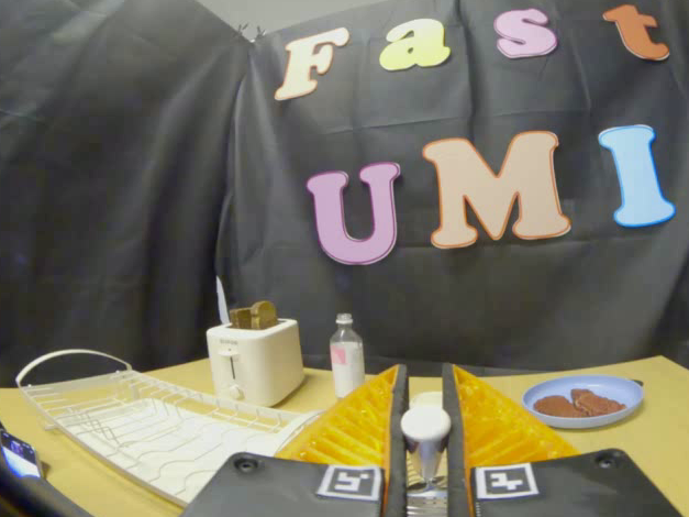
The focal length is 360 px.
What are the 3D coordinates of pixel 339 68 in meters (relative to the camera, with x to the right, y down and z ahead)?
(-0.057, -0.752, 1.105)

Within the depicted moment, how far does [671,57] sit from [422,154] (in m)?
0.917

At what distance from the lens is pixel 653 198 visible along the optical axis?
65.3 cm

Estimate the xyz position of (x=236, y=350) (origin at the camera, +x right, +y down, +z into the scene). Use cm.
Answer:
(-19.6, 18.4, 59.8)

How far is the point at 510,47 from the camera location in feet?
2.800

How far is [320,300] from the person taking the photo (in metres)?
1.104

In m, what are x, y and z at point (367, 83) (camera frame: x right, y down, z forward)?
(0.048, -0.657, 1.058)

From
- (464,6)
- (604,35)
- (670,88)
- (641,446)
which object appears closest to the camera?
(641,446)

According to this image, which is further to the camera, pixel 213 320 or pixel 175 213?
pixel 213 320

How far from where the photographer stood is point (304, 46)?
1167 mm

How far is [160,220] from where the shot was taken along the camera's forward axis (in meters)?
0.956

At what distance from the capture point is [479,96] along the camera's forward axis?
0.902 m

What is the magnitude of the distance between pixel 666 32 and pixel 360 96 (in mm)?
1103

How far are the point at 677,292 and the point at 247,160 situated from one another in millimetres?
1384

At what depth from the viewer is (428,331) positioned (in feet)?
3.171

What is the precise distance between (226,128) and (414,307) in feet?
3.085

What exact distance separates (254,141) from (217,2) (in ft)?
6.261

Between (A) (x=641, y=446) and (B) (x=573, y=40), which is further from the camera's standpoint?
(B) (x=573, y=40)

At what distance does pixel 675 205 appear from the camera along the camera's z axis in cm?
61.7

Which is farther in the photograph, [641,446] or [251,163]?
[251,163]

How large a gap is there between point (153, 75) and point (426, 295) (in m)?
1.115

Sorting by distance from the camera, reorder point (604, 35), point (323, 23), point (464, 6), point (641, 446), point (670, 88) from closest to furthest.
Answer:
point (641, 446)
point (670, 88)
point (604, 35)
point (464, 6)
point (323, 23)

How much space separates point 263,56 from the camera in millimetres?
1204
